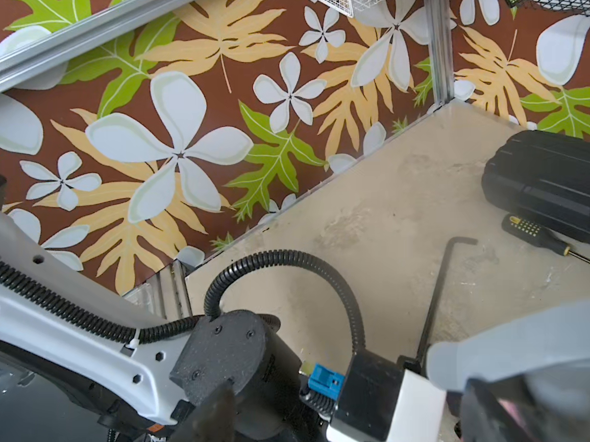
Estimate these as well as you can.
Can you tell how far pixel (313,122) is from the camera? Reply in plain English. From the lens, pixel (313,122) is about 73.2cm away.
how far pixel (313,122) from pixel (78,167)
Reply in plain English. The distance separating pixel (313,122) and pixel (78,167) is roughly 42.0cm.
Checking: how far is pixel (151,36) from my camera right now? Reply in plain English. Looking through the camera, pixel (151,36) is about 54.6cm away.
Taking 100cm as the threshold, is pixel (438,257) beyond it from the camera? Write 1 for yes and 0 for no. 0
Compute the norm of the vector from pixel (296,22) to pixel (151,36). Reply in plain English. Measured point to point, pixel (296,22) and pixel (151,36) are 23.9cm apart.
